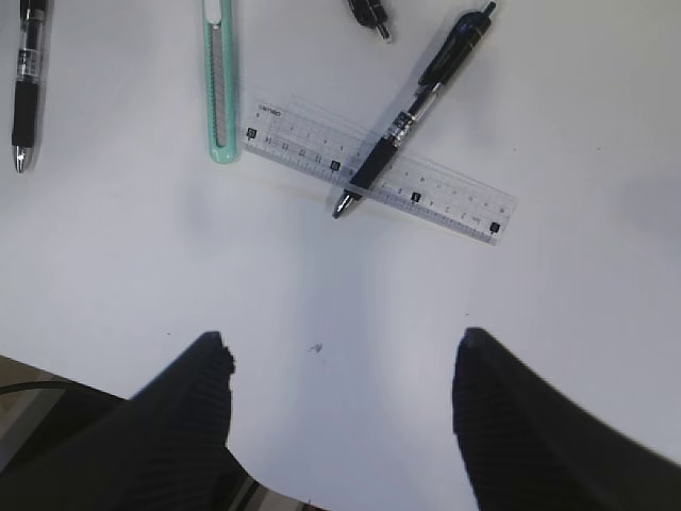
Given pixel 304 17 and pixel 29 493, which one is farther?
pixel 304 17

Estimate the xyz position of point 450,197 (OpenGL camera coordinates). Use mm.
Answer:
(63, 22, -303)

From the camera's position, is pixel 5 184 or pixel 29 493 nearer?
pixel 29 493

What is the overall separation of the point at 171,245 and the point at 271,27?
0.471ft

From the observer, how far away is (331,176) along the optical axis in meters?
0.30

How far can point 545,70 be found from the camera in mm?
295

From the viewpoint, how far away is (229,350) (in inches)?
12.87

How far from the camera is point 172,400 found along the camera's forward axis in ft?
0.28

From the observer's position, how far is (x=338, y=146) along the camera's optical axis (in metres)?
0.30

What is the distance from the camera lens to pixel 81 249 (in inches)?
12.95

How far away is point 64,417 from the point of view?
68.5 centimetres

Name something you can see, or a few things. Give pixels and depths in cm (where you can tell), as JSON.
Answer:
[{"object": "clear ruler", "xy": [383, 181]}, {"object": "blue pen", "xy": [411, 112], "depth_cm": 29.6}]

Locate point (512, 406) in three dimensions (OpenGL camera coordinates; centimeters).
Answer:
(2.7, -2.7, -8.5)

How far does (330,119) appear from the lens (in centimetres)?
30.7

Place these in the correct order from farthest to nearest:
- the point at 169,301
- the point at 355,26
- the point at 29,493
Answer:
the point at 169,301 > the point at 355,26 > the point at 29,493

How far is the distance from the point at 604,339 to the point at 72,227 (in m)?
0.33

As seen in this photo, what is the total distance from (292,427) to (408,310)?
0.10 meters

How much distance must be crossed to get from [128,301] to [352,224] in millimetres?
150
